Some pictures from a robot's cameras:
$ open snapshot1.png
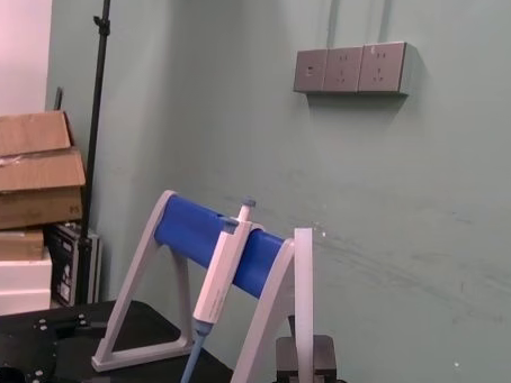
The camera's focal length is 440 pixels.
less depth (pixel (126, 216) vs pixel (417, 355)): pixel (417, 355)
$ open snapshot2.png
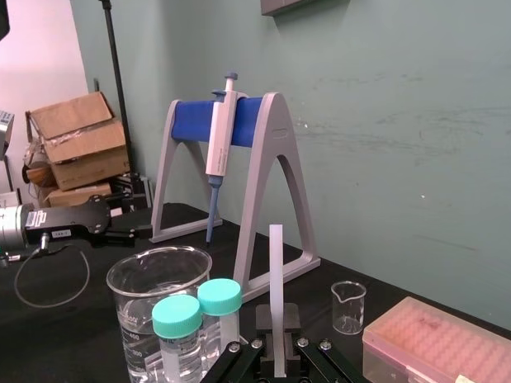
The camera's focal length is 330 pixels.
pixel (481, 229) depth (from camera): 59 centimetres
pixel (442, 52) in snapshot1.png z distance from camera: 72 centimetres
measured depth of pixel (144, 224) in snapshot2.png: 76 centimetres
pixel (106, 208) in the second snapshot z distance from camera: 44 centimetres
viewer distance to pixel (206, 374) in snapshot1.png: 68 centimetres
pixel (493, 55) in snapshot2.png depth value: 53 centimetres
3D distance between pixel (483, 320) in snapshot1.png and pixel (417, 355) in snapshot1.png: 14 centimetres
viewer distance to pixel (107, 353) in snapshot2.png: 35 centimetres
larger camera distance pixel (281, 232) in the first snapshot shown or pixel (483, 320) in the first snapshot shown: pixel (281, 232) in the first snapshot shown
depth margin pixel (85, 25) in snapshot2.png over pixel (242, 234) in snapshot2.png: 164 centimetres
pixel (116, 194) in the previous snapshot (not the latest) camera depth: 167 centimetres
